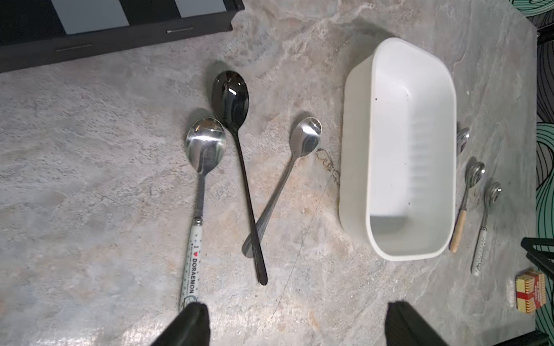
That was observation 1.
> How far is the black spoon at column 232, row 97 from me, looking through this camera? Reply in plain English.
254 millimetres or so.
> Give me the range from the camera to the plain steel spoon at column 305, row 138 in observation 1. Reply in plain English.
Estimated at 299 millimetres.
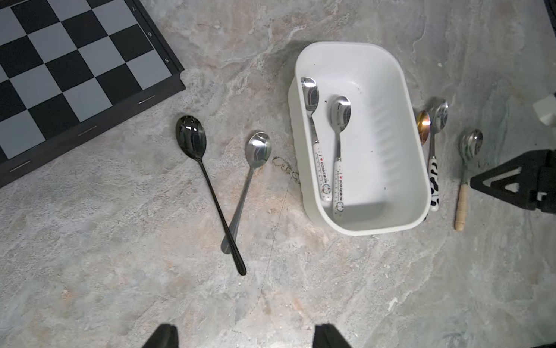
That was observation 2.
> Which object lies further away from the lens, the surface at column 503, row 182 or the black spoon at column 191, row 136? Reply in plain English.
The surface at column 503, row 182 is the farther one.
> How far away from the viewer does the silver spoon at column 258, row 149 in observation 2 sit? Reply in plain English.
Estimated at 340 millimetres.
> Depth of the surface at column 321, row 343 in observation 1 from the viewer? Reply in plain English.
320 millimetres or so.
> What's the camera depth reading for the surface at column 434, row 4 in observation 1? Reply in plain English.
About 436 millimetres from the camera.
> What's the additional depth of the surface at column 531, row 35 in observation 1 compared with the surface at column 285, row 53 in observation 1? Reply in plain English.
Roughly 293 millimetres.
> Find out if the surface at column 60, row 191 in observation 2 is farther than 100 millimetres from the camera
Yes.
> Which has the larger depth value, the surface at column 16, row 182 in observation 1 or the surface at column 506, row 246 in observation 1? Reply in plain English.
My answer is the surface at column 506, row 246 in observation 1.
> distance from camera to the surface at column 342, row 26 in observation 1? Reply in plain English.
The surface at column 342, row 26 in observation 1 sits about 345 millimetres away.
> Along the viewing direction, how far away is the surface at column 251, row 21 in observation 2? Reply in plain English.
Around 425 millimetres.
